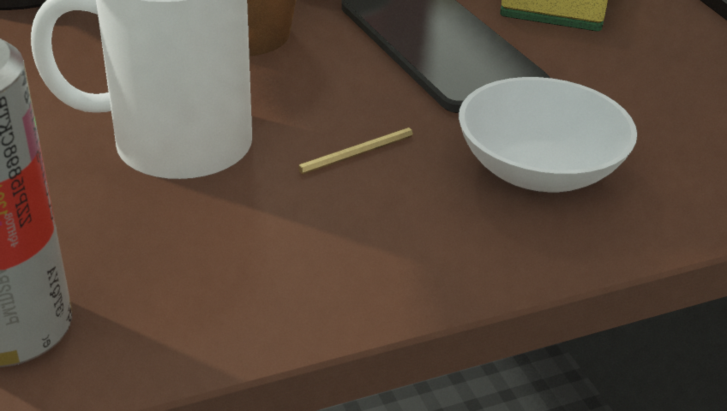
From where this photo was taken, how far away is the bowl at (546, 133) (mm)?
Approximately 570 mm.
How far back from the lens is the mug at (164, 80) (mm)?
Approximately 495 mm.
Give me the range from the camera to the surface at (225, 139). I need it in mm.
Approximately 530 mm.
